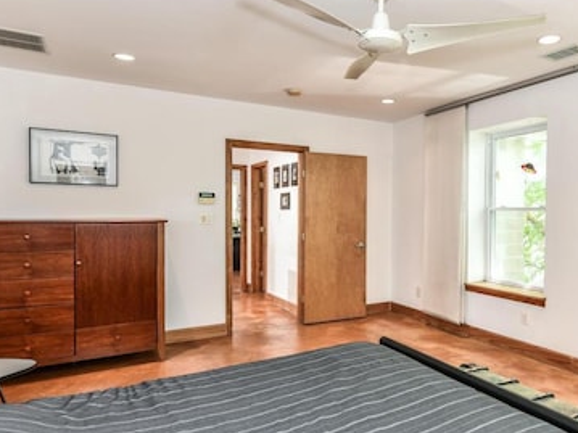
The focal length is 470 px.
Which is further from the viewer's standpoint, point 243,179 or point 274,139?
point 243,179

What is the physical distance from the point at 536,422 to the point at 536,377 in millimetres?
2385

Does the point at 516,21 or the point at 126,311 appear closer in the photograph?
the point at 516,21

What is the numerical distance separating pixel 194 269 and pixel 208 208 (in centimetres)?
64

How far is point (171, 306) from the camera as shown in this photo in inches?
193

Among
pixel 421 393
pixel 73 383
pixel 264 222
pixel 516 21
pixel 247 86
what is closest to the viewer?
pixel 421 393

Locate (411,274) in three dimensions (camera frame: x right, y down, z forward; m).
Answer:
(1.52, 0.72, 5.65)

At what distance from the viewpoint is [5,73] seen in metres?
4.43

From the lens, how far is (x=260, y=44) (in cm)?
341

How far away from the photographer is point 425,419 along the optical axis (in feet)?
4.91

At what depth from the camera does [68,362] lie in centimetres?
405

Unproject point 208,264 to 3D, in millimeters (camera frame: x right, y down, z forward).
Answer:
(-793, 508, 5072)

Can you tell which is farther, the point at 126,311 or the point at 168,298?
the point at 168,298

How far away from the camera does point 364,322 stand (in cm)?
553

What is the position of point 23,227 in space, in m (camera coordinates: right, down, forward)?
(-1.90, 0.10, 3.86)

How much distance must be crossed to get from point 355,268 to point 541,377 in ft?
8.93

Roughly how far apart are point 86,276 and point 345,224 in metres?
2.89

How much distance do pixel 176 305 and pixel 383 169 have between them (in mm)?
2946

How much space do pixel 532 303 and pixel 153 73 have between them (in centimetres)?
385

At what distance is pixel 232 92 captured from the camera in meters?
4.81

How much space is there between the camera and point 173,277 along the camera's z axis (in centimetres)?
492

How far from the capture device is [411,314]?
5.62m

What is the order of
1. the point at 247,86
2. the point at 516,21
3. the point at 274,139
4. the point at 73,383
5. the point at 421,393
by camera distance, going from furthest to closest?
the point at 274,139, the point at 247,86, the point at 73,383, the point at 516,21, the point at 421,393
